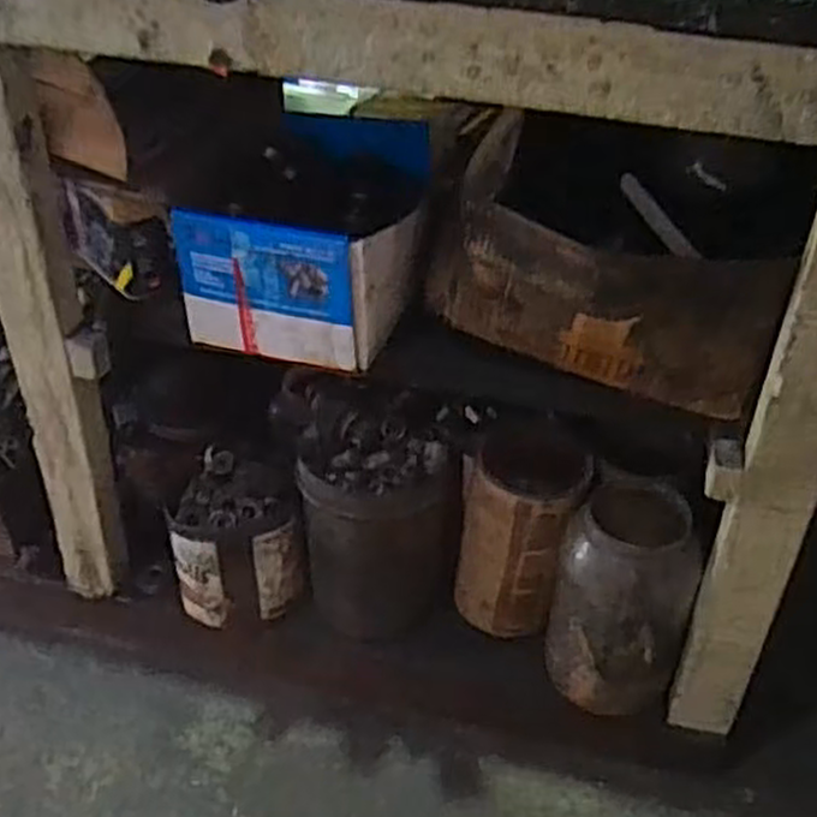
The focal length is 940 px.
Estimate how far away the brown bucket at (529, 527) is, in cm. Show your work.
Opposite edges: (545, 417), (476, 628)
Real size ≈ 25.3 cm
Size in the image = √((545 - 476)² + (628 - 417)²) = 222 px
Depth = focal length · real size / size in the image = 940 · 25.3 / 222 = 107.1 cm
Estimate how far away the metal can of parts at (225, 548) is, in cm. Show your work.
Opposite edges: (224, 447), (224, 629)
Real size ≈ 20.9 cm
Size in the image = 629 - 447 = 182 px
Depth = focal length · real size / size in the image = 940 · 20.9 / 182 = 107.9 cm
